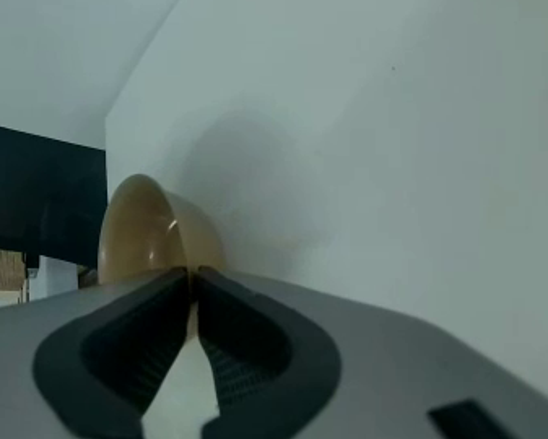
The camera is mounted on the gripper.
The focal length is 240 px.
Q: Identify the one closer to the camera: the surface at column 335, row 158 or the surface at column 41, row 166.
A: surface at column 335, row 158
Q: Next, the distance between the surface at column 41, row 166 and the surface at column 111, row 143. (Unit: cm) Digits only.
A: 34.1
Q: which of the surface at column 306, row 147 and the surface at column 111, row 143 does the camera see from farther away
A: surface at column 111, row 143
